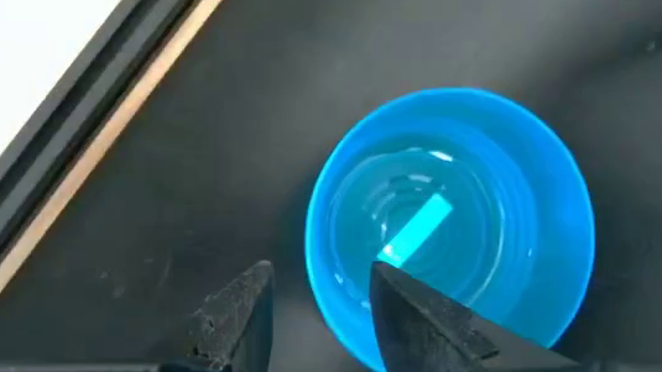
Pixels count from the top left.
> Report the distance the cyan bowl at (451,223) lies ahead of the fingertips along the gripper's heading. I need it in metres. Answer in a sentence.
Along the tool axis, the cyan bowl at (451,223) sits beyond the tool tip by 0.083 m.
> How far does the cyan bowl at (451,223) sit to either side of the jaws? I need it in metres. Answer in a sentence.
I need to move sideways to line up with the cyan bowl at (451,223), and the move is 0.069 m right.
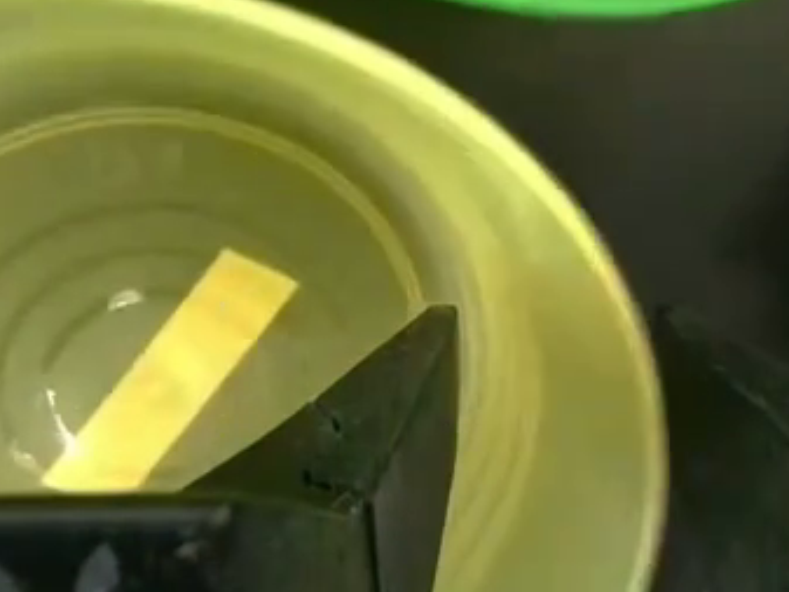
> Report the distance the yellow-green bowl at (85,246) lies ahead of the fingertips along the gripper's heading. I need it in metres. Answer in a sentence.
Along the tool axis, the yellow-green bowl at (85,246) sits beyond the tool tip by 0.008 m.
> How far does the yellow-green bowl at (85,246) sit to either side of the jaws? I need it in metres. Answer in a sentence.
I need to move sideways to line up with the yellow-green bowl at (85,246), and the move is 0.071 m left.
